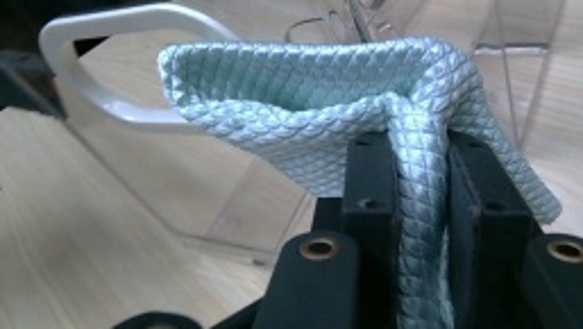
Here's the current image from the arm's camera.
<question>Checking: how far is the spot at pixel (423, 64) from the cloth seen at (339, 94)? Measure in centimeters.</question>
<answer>About 2.1 cm.</answer>
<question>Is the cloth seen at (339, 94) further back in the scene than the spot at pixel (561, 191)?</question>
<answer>no</answer>
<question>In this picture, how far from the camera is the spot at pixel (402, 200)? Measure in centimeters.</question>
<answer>I'd say 9.0 cm.</answer>
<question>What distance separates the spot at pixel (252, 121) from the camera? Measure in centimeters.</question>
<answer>Roughly 11.3 cm.</answer>
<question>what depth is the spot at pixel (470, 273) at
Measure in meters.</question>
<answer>0.072 m or so.</answer>
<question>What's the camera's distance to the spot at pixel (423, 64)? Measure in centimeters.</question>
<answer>Maybe 10.4 cm.</answer>
